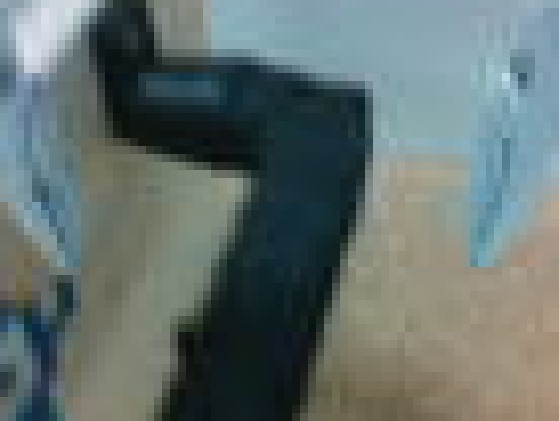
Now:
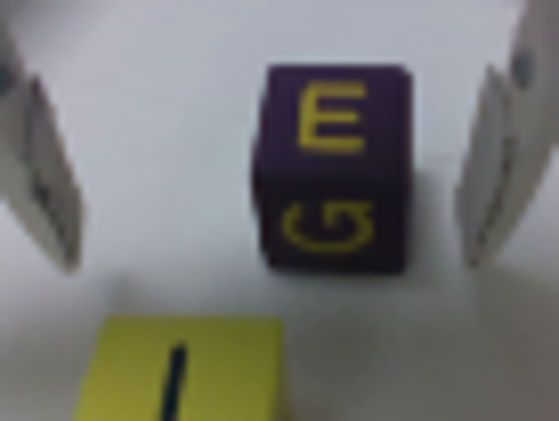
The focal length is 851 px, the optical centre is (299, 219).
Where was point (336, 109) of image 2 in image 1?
out of view
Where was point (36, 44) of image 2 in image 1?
out of view
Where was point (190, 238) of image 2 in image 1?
out of view
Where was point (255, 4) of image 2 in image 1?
out of view
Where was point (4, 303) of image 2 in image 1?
out of view
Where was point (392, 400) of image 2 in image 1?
out of view
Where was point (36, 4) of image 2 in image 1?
out of view
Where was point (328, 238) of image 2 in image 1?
out of view
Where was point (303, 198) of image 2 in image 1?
out of view
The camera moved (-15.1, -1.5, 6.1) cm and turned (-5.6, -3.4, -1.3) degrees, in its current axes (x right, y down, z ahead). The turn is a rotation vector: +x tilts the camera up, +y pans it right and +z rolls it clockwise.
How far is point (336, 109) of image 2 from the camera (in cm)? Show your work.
Same point in image 1: out of view, so can't triangulate
Depth by eye ≈ 18.7 cm
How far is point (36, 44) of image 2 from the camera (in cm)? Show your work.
Same point in image 1: out of view, so can't triangulate
Depth by eye ≈ 26.2 cm
